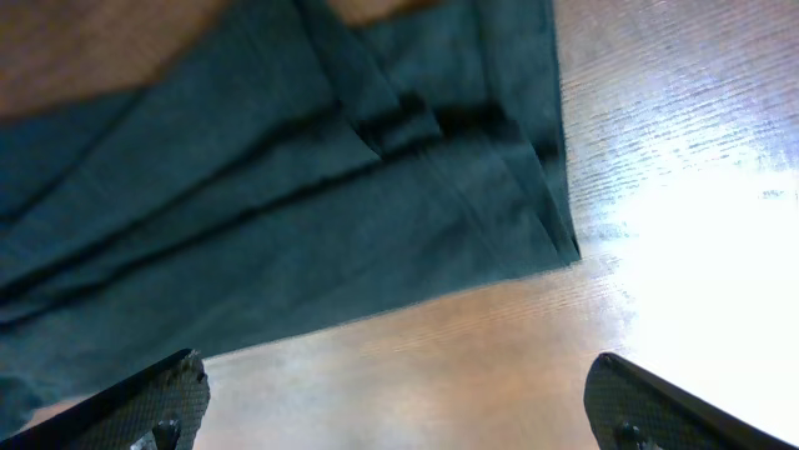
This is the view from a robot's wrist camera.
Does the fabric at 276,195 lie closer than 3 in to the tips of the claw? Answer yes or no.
no
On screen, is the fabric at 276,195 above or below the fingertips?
above
